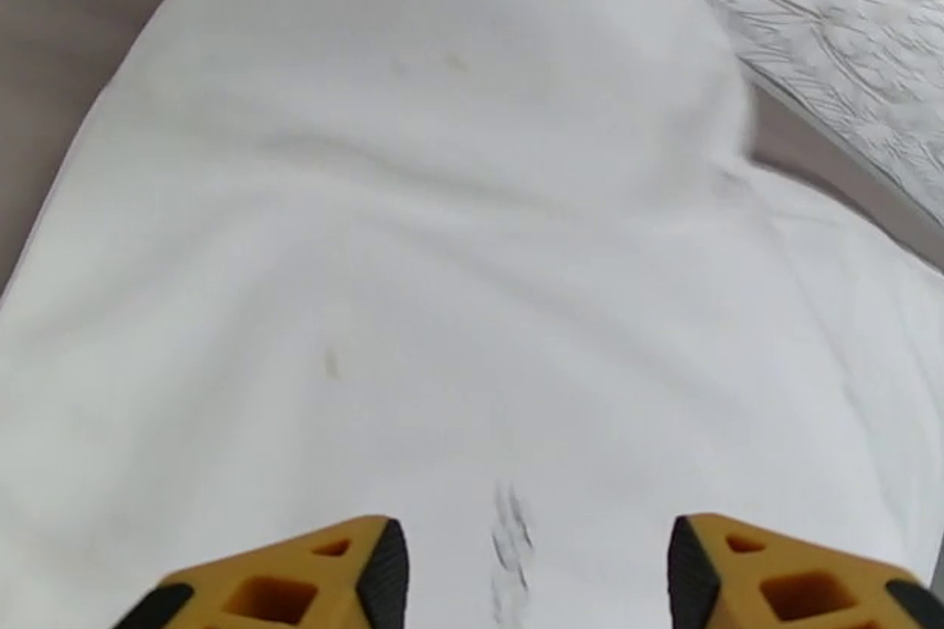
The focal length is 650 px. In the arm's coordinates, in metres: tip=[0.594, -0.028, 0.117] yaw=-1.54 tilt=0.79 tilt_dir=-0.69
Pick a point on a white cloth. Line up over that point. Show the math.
White cloth: at (405, 236)
Where the gripper would land: (328, 439)
Gap right in the image ≈ 0.025 m
Gap up in the image ≈ 0.059 m
Image right, in the arm's axes = (cos(yaw), sin(yaw)) = (cos(-1.54), sin(-1.54)) = (0.031, -1.000)
Image up, in the arm's axes = (-sin(yaw), cos(yaw)) = (1.000, 0.031)
Move = gap right × image right + gap up × image up = 0.025 × (0.031, -1.000) + 0.059 × (1.000, 0.031) = (0.060, -0.023) m
Goal = tip + move = (0.594, -0.028) + (0.060, -0.023) = (0.654, -0.051) m
Distance to move = √(0.060² + (-0.023)²) = 0.064 m
Lined up before the move (within 0.02 m)? 0.064 ≥ 0.02, so no
